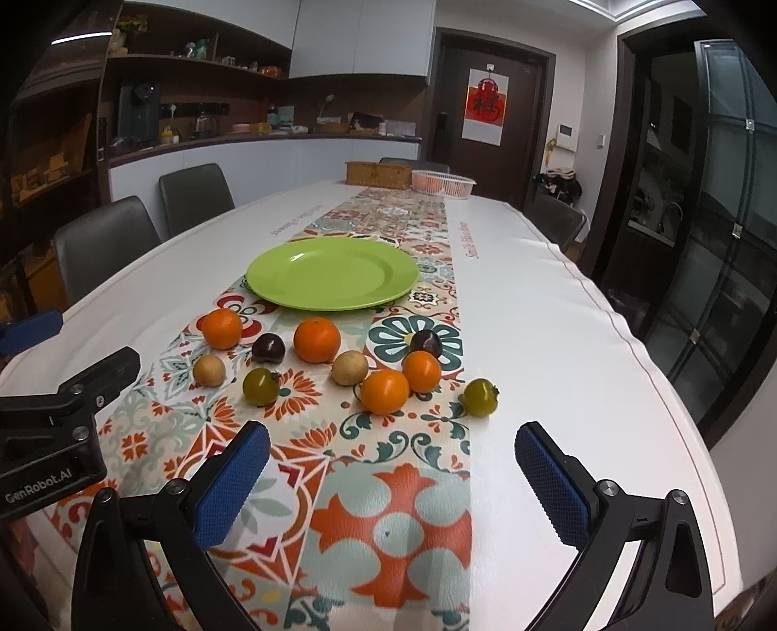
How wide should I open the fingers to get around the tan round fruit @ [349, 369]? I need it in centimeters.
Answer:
2.7 centimeters
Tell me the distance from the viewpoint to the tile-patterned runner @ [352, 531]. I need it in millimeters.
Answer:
140 millimeters
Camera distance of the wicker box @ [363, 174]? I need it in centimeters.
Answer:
106.7 centimeters
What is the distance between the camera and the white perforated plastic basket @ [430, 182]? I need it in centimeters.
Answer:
104.0 centimeters
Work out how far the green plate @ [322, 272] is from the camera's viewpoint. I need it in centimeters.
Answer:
38.3 centimeters
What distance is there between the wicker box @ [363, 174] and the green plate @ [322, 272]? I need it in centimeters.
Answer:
88.1 centimeters
